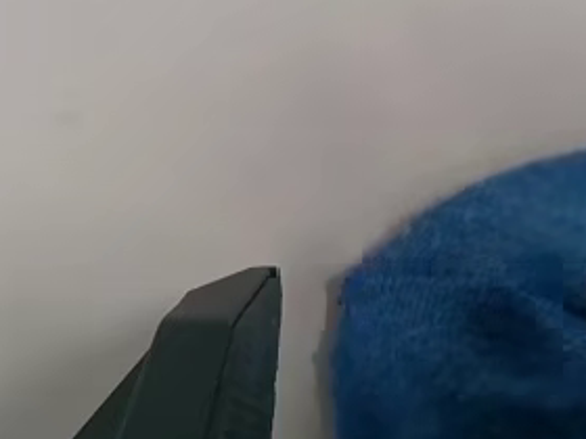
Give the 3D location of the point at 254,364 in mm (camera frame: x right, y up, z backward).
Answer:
(-4, -16, -89)

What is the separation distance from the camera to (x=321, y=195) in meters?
0.126

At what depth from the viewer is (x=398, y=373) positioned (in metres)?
0.108

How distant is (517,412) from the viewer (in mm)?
103

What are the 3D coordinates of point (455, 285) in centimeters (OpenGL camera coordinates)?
(2.3, -0.9, -11.5)

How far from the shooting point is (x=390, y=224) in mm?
122

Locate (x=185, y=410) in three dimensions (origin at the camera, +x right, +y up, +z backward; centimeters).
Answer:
(-0.9, -1.6, -7.0)

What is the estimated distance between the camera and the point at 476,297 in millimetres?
114

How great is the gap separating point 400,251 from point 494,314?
0.016 m

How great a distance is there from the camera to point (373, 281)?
0.115m

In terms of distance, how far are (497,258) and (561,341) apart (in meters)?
0.016

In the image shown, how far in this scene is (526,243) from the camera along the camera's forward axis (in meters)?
0.118

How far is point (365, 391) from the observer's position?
0.105 metres

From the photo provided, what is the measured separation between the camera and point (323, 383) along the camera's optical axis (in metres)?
0.105
